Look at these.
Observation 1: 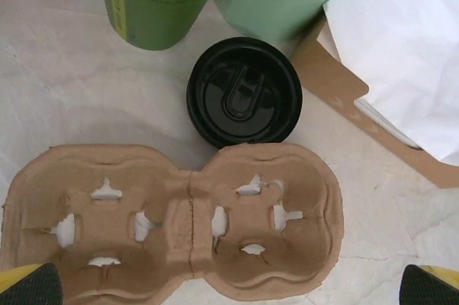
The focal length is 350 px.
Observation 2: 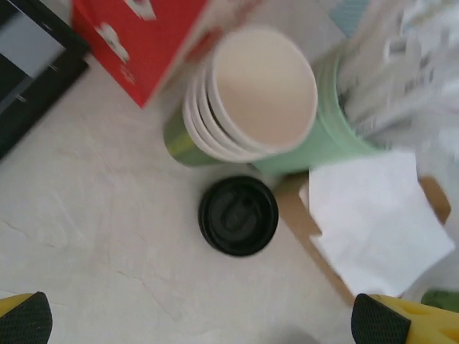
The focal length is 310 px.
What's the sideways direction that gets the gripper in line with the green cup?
right
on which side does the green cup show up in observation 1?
left
